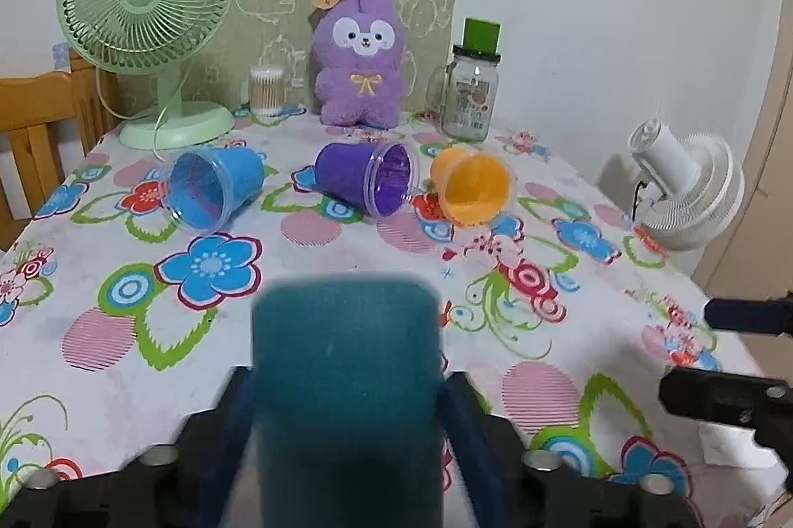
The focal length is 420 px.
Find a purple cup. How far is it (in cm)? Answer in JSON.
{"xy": [369, 179], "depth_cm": 34.6}
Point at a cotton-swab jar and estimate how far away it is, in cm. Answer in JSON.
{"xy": [268, 91], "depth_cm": 60.4}
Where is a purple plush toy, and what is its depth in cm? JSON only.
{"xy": [359, 64], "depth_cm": 54.9}
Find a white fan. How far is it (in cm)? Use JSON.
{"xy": [687, 193], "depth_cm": 62.7}
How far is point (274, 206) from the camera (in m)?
0.394
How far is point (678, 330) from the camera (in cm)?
28.6
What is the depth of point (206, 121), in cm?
53.7
